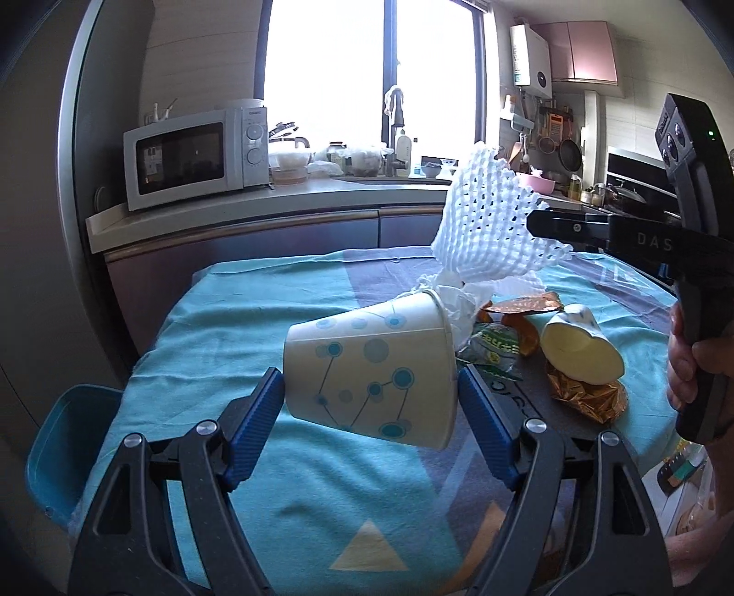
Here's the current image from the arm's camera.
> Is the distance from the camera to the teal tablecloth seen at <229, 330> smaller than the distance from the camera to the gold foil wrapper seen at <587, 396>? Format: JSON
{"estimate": false}
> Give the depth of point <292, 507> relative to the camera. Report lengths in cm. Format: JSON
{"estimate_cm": 12.0}
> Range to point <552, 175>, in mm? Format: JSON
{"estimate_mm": 1548}
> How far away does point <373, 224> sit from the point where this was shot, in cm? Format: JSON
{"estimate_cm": 73.9}
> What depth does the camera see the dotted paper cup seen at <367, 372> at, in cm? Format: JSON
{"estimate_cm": 10.3}
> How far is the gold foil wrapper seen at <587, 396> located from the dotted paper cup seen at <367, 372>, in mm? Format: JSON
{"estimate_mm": 210}
